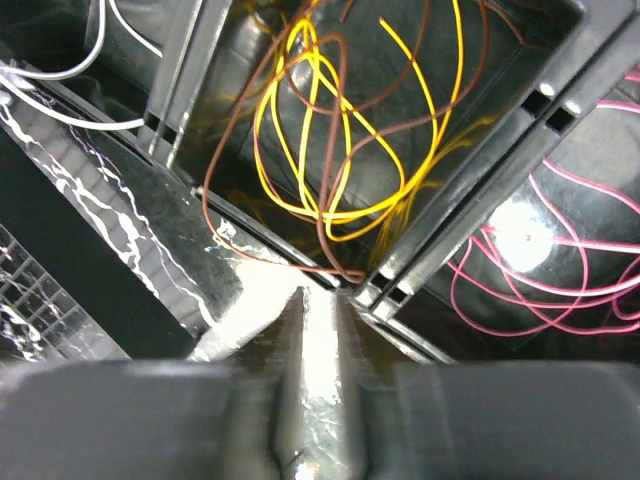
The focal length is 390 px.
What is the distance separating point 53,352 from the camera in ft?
1.370

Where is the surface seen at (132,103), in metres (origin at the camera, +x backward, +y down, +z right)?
(-0.244, -0.088, -0.120)

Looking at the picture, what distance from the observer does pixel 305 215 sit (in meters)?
0.231

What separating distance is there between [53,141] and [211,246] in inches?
5.67

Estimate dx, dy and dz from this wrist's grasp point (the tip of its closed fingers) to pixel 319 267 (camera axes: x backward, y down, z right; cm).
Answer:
(-7.2, -0.6, -0.1)

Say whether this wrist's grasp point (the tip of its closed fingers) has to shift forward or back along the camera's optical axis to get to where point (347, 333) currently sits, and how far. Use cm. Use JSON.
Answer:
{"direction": "back", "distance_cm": 5.2}

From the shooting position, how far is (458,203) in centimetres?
14.5

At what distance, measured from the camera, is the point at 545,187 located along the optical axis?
0.207 m

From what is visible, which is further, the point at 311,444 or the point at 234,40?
the point at 311,444

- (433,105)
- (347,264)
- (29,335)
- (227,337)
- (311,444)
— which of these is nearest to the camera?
(433,105)

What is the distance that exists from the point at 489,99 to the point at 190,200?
0.202m

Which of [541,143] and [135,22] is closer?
[541,143]

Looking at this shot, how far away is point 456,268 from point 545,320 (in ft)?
0.196

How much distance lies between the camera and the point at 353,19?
198mm

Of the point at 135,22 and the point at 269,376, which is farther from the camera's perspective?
the point at 135,22

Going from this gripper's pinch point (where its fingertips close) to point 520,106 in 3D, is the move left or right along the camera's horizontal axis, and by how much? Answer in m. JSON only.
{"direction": "right", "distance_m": 0.066}

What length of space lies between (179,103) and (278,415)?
0.473 feet

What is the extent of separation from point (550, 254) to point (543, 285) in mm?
19

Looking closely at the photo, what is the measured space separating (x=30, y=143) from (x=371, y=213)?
27.0cm

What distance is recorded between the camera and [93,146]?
0.931 ft

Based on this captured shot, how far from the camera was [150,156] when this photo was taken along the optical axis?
0.178 meters

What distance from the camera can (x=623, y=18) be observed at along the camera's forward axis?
0.110m

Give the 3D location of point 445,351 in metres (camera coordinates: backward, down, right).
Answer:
(-0.226, 0.062, 0.070)

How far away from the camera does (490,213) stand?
0.140 m

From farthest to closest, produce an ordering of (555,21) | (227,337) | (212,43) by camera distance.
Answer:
1. (227,337)
2. (212,43)
3. (555,21)

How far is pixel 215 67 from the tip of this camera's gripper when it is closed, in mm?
101

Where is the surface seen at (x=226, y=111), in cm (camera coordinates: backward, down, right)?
(-19.6, -6.6, -4.9)
